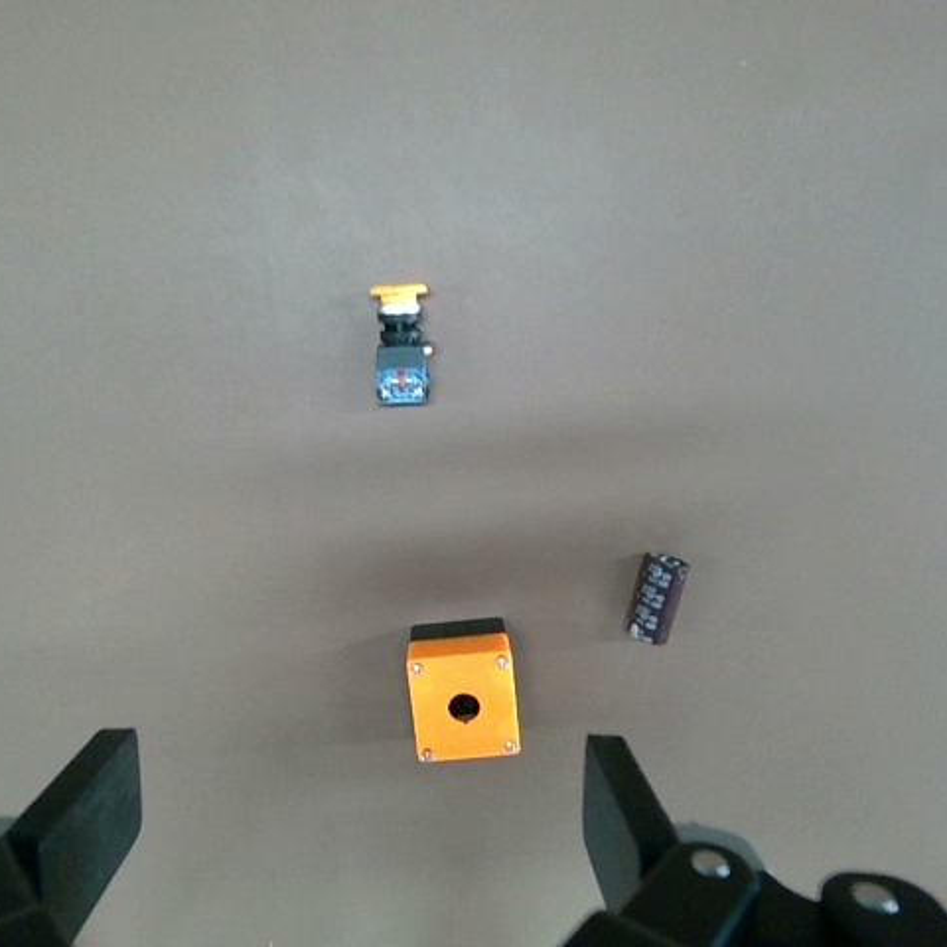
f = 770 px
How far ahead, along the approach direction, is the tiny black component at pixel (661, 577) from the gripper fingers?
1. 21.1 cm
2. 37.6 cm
2.
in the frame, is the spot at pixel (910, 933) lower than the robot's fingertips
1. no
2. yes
2.
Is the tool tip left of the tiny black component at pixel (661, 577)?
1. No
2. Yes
2.
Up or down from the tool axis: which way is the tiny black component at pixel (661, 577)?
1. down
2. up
1.
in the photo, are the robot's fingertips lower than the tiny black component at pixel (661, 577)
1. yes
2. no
1.
